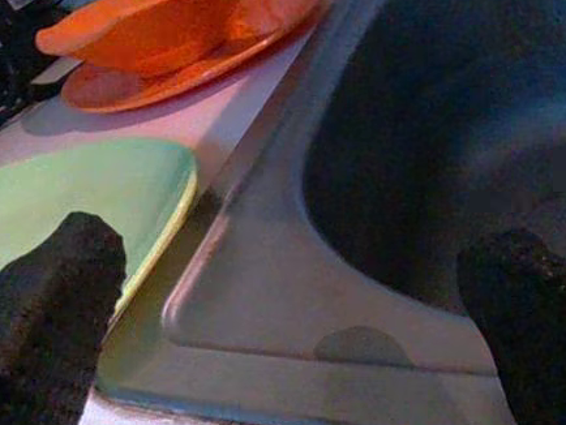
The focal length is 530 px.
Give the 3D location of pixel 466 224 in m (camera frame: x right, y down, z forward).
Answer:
(0.129, 0.008, 0.374)

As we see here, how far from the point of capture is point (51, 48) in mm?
369

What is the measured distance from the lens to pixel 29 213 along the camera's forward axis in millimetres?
293

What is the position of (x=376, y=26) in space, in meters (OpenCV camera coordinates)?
(0.059, -0.119, 0.332)

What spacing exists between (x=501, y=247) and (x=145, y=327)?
12.4 centimetres

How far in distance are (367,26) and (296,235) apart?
0.193 metres

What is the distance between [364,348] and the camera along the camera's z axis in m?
0.135

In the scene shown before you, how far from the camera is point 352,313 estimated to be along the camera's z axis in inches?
5.76

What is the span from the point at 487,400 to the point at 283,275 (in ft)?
0.245

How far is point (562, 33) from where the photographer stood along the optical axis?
383 mm

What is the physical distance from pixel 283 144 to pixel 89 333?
0.557 ft

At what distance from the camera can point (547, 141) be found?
403 mm

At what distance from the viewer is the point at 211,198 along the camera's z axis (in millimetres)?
224

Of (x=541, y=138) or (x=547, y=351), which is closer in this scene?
(x=547, y=351)

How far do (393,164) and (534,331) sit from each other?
242 mm

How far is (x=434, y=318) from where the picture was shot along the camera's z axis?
134mm

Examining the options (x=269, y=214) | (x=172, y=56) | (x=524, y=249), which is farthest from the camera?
(x=172, y=56)

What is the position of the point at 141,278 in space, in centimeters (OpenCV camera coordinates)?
(-5.3, 2.4, 19.0)

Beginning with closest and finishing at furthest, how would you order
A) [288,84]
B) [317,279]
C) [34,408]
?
[34,408] < [317,279] < [288,84]

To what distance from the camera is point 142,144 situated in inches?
10.81

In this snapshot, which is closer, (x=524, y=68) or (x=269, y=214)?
(x=269, y=214)

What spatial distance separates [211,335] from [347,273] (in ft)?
0.151
